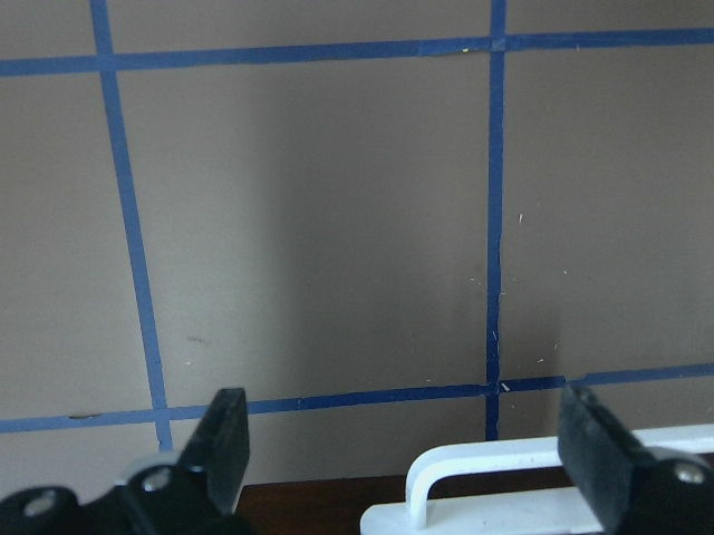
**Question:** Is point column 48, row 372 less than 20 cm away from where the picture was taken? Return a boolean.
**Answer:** false

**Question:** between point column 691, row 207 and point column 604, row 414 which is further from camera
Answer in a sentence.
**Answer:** Depth comparison of point column 691, row 207 and point column 604, row 414: the farther is point column 691, row 207.

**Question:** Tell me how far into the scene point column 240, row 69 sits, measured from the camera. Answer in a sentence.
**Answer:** The scene depth at point column 240, row 69 is 32.5 cm.

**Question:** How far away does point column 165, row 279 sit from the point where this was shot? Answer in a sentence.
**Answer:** The camera sees point column 165, row 279 at a depth of 35.1 cm.

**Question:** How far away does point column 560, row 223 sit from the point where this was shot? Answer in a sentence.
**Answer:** Point column 560, row 223 has a depth from the camera of 36.0 cm.

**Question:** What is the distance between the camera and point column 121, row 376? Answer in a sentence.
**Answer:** Along the camera's viewing axis, point column 121, row 376 is 36.3 cm out.

